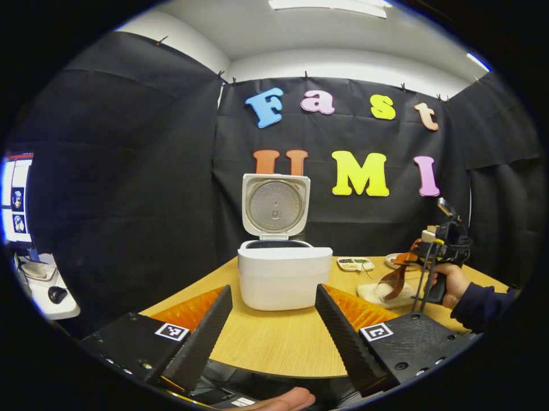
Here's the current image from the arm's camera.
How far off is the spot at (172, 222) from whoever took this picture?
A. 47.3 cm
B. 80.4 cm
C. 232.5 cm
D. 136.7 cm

B. 80.4 cm

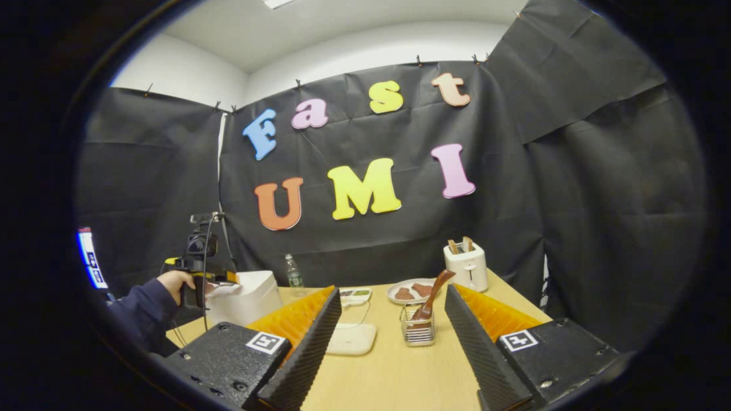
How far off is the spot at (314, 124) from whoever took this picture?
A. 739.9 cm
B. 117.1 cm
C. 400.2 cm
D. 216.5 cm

B. 117.1 cm

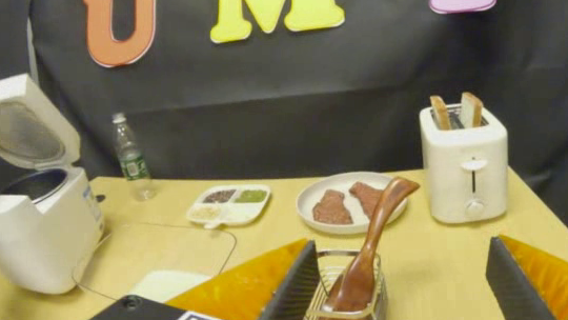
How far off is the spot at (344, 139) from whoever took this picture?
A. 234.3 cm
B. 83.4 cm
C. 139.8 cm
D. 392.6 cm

B. 83.4 cm

